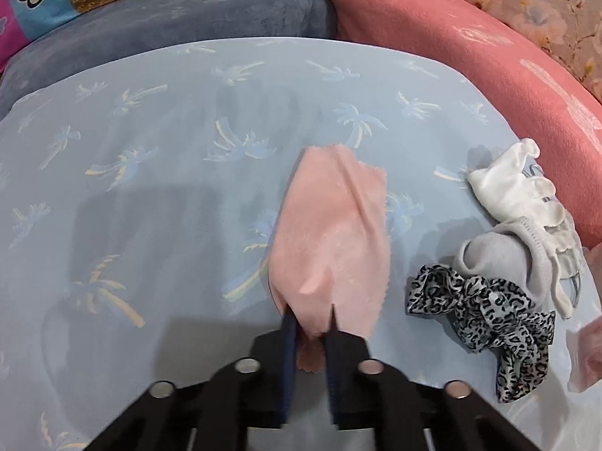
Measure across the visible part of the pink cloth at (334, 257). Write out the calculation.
Real span ~ 6.1 cm
Edge pixels: (269, 257), (389, 257)
Span in the image = 389 - 269 = 120 px
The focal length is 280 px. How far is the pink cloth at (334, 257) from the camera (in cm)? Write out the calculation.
Distance = focal length * real span / span in the image = 280 * 6.1 / 120 = 14.2 cm
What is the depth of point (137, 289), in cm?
12.0
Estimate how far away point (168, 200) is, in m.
0.145
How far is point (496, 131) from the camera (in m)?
0.244
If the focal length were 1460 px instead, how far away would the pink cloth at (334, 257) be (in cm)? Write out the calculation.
Distance = focal length * real span / span in the image = 1460 * 6.1 / 120 = 74.2 cm
